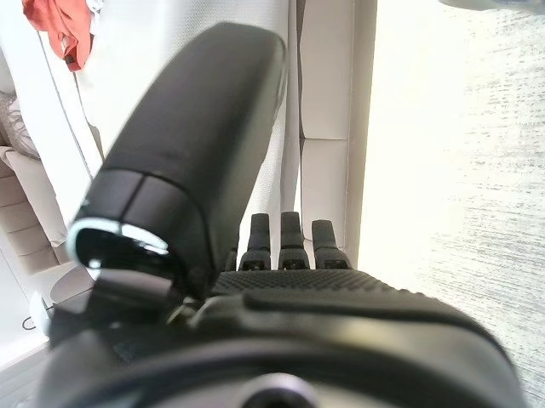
How far off is the point at (384, 61) from whoever took this picture (meters)?
0.48 m

Is the point at (109, 14) more than 0.7 m from where the picture was taken? Yes or no?
no

Quick one: depth of the point at (77, 36) (meters)?
0.49 m

Between the point at (155, 14) and the point at (121, 61), which is at greater depth?
the point at (121, 61)

Distance of the point at (155, 14) relative to the point at (87, 44) (meters)?
0.22 m

